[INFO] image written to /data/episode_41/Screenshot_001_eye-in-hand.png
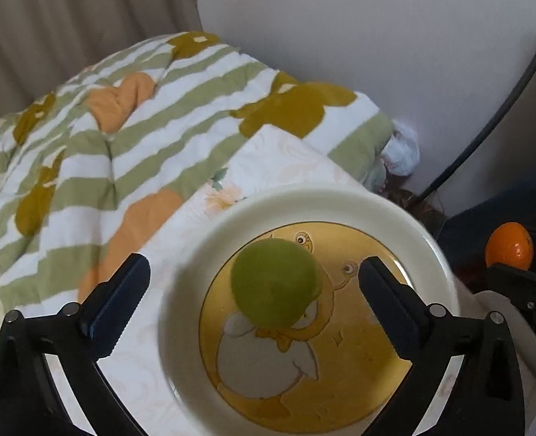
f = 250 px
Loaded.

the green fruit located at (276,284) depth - 13 cm.
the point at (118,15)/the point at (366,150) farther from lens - The point at (118,15).
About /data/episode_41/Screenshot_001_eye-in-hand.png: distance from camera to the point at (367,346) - 15 cm.
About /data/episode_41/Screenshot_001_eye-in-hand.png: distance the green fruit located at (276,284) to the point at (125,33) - 126 cm.
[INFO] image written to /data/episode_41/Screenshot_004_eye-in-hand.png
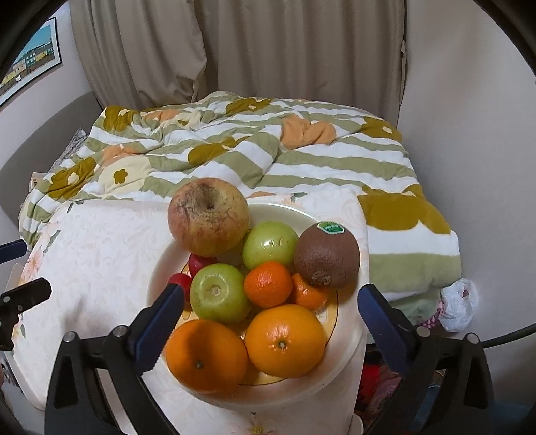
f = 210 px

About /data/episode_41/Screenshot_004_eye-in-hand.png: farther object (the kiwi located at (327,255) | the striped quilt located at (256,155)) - The striped quilt.
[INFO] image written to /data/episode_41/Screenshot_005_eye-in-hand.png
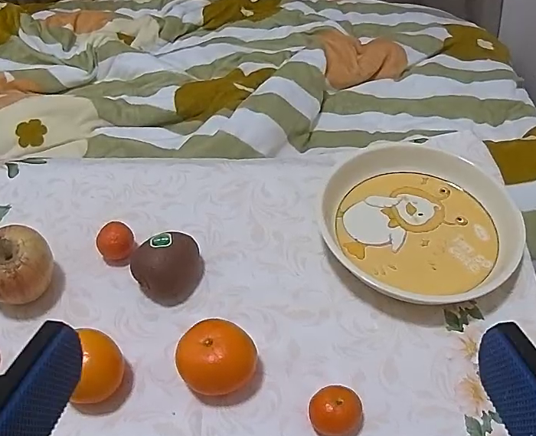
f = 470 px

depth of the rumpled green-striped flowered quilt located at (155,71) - 97 cm.
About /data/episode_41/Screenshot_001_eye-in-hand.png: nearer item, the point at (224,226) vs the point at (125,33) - The point at (224,226).
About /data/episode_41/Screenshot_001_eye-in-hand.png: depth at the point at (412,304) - 7 cm.
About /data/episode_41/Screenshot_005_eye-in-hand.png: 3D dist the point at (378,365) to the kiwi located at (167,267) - 19 cm.
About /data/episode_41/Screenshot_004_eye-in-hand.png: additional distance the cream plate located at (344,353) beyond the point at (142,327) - 6 cm.
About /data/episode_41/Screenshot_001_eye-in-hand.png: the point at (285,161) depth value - 22 cm.
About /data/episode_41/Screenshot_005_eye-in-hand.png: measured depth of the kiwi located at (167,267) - 38 cm.
